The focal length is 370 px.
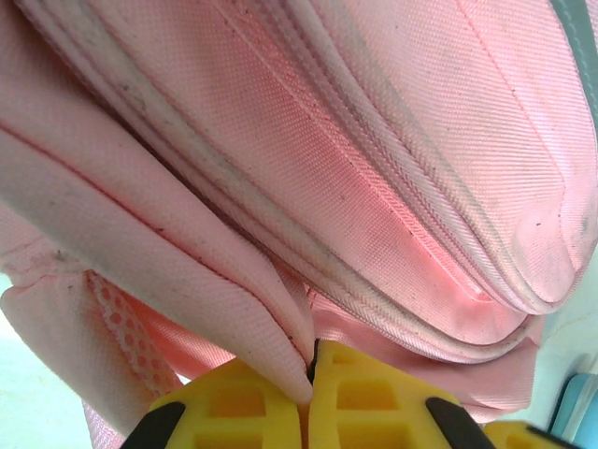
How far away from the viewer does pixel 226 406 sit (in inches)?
2.67

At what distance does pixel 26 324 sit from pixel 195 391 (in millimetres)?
50

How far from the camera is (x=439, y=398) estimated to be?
6.3 cm

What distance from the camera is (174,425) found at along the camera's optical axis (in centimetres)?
5.7

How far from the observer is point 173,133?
0.071m

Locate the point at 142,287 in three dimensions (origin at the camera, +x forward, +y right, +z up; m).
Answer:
(0.065, -0.028, -0.011)

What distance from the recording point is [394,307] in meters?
0.106

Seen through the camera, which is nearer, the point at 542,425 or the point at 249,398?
the point at 249,398

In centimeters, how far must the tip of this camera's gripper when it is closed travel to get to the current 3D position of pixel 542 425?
53.3

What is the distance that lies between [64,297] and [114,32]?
58 millimetres

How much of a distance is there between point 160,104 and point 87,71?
0.013m

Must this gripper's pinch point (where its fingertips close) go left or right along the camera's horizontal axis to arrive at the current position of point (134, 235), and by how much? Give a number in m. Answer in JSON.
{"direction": "left", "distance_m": 0.031}

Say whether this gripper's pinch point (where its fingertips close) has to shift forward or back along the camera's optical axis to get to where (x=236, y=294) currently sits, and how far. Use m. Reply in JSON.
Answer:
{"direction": "back", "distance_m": 0.022}

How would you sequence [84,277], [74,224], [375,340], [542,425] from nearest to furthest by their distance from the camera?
[74,224] < [84,277] < [375,340] < [542,425]

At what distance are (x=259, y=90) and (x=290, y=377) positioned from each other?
59 millimetres

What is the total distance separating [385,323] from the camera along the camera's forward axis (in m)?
0.106

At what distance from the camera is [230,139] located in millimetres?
76

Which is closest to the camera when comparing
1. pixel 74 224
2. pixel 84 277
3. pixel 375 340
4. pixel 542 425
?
pixel 74 224

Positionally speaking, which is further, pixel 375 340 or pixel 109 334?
pixel 375 340

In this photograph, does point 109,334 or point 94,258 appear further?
point 109,334

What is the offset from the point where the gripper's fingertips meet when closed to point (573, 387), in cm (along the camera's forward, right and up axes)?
(36.3, 34.2, -17.0)

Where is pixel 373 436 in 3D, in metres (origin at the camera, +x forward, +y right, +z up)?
(0.059, 0.012, -0.034)

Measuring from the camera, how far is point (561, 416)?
1.498 feet

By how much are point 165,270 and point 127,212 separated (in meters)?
0.013

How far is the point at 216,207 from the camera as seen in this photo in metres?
0.080

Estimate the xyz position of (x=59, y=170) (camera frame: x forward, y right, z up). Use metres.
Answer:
(0.062, -0.041, 0.009)
